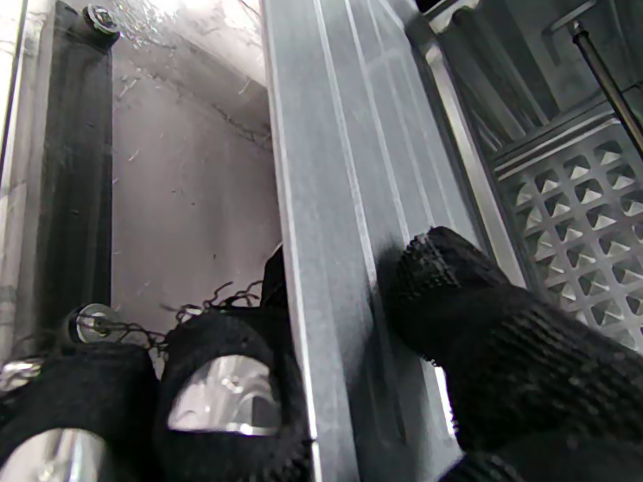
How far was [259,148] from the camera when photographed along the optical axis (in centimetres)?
24.7

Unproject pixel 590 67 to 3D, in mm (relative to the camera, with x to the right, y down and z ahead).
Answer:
(157, -101, 278)

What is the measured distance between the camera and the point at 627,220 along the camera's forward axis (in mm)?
310

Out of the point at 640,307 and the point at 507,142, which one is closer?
the point at 640,307

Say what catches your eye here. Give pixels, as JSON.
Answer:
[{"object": "tray", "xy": [340, 158]}]

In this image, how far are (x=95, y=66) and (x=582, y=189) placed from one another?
1.038 ft

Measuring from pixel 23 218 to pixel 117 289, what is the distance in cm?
3.3

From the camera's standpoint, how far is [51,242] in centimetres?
11.5

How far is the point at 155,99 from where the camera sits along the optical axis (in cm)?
20.1

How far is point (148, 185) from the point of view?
0.580 ft

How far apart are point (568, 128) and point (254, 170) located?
0.794 feet

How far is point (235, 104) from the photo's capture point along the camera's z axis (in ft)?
0.812

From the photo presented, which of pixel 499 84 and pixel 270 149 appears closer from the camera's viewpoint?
pixel 270 149

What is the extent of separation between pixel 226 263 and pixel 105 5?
12.1cm

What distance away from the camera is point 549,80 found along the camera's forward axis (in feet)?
0.995

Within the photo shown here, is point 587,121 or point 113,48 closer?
point 113,48

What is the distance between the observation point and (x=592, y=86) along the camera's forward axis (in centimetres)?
31.1

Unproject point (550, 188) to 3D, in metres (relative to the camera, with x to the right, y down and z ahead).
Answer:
(0.169, -0.038, 0.350)
